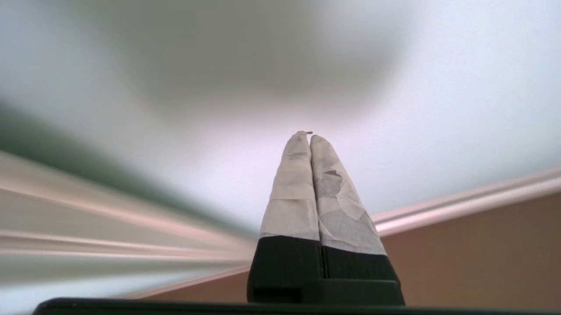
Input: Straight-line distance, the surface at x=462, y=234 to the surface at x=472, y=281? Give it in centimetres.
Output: approx. 11.5 cm
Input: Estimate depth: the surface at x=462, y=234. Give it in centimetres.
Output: approx. 75.0 cm
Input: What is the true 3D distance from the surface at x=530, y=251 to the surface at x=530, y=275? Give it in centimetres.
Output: approx. 5.9 cm
